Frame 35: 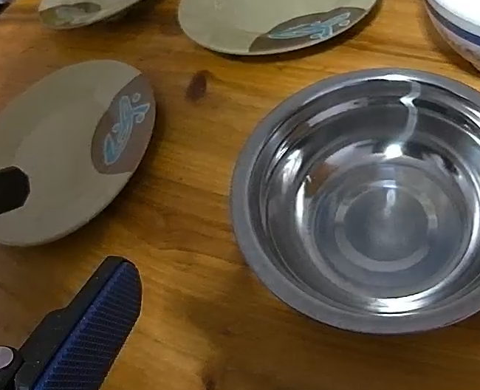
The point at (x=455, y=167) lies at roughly 19.5 centimeters from the camera.
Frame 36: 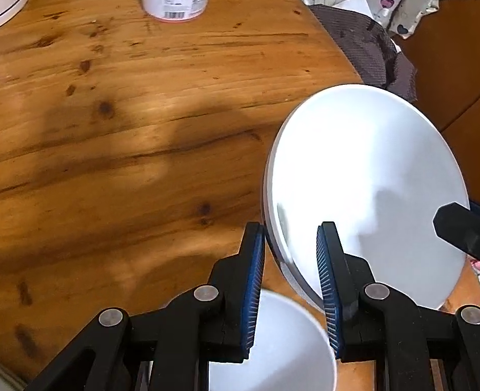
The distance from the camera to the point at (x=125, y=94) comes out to 29.2 centimeters.
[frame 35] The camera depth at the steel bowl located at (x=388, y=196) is 20.7 centimeters.
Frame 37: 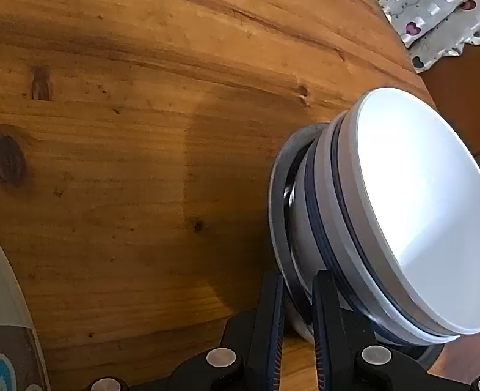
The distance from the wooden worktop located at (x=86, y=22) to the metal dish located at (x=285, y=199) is 13.9 centimeters.
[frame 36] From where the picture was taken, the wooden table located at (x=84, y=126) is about 26.9 centimeters away.
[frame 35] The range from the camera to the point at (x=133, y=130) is 26.7 centimeters.
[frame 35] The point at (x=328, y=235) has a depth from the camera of 20.4 centimeters.
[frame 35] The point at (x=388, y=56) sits 26.5 centimeters from the camera.
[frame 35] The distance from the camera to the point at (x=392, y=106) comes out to 20.6 centimeters.
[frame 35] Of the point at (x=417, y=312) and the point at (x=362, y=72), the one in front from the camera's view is the point at (x=417, y=312).
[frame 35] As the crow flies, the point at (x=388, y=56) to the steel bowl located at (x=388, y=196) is 10.8 centimeters.
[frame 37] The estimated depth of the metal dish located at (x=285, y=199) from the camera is 14.1 centimeters.
